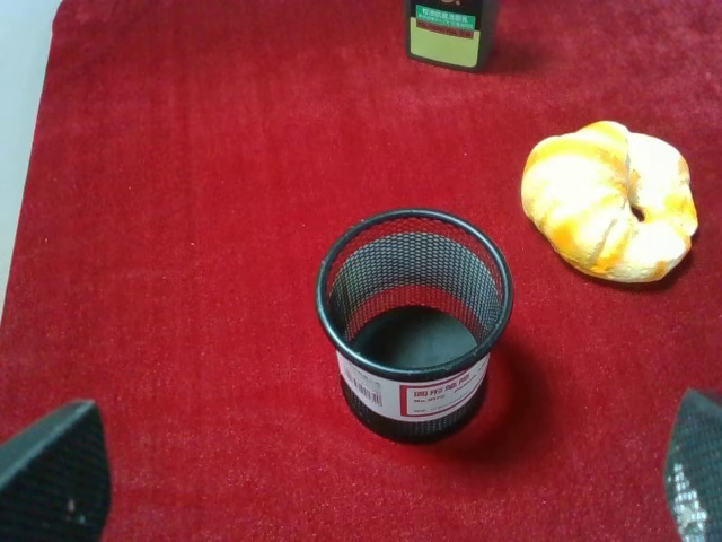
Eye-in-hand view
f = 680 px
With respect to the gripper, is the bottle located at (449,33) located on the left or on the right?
right

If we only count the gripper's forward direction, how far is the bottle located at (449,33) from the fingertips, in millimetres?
427

